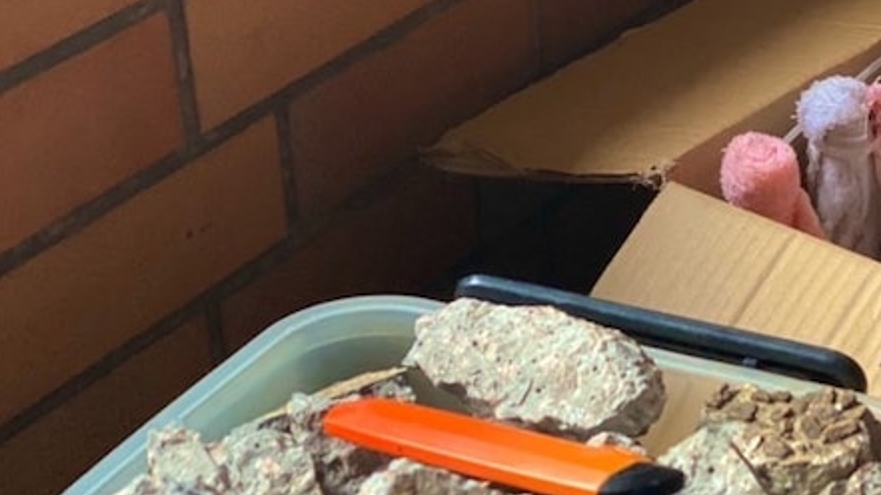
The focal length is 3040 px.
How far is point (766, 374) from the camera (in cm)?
133.7
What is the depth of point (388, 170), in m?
1.63
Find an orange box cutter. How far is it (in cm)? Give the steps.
Position in the image: (504, 454)
Edges: (328, 414), (676, 490)
Apparent size = sqrt((676 - 328)**2 + (490 - 414)**2) = 356 px
Actual size ~ 14.3 cm
Distance = focal length * actual size / apparent size = 3040 * 14.3 / 356 = 122.1 cm
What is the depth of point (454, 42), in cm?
163.4
